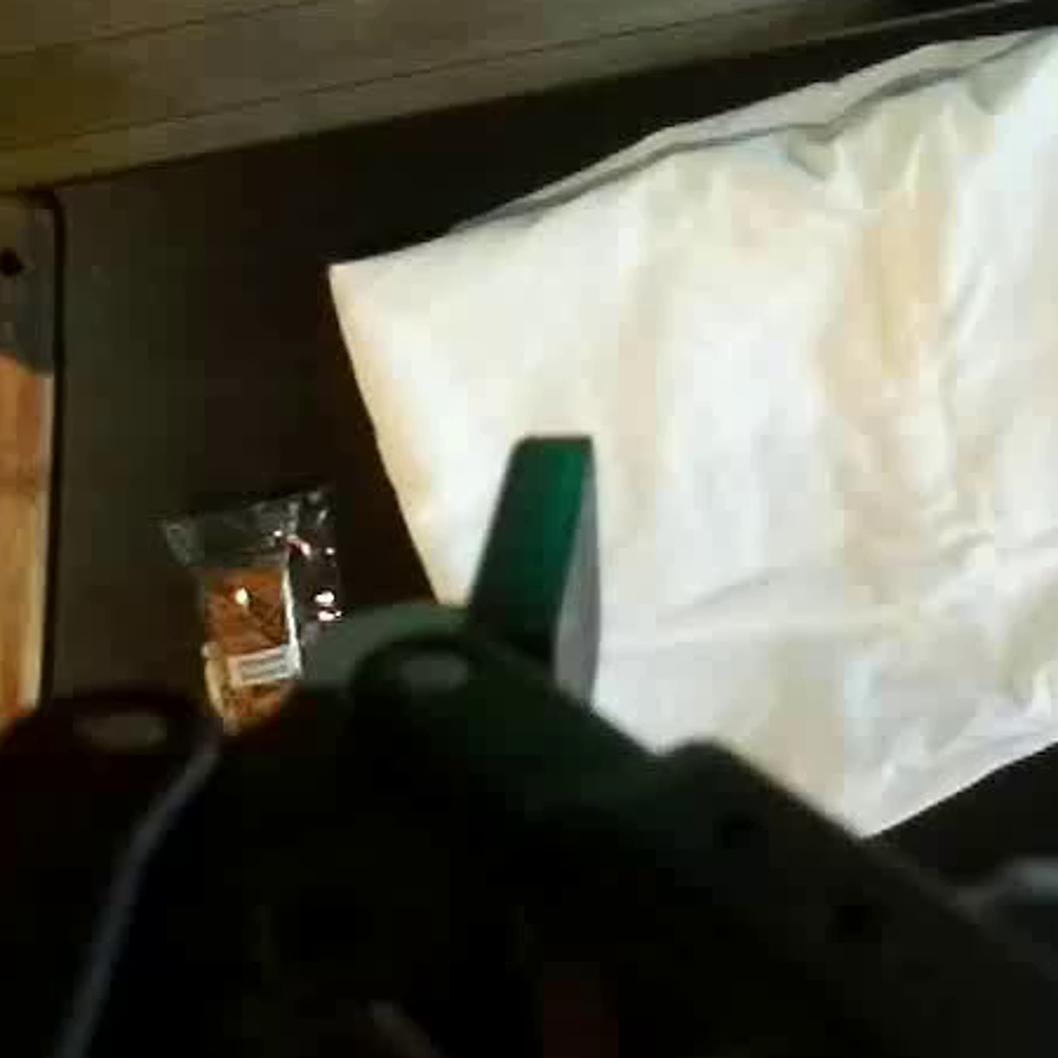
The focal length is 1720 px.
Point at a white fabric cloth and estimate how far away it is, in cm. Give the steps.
Pixel: (976, 327)
Edges: (835, 84), (1055, 745)
Size in the image = √((1055 − 835)² + (745 − 84)²) = 697 px
True size ≈ 24.5 cm
Distance from the camera = focal length × true size ÷ size in the image = 1720 × 24.5 ÷ 697 = 60.5 cm
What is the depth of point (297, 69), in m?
1.338
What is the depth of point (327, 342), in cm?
55.0
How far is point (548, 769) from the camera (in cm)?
10.4
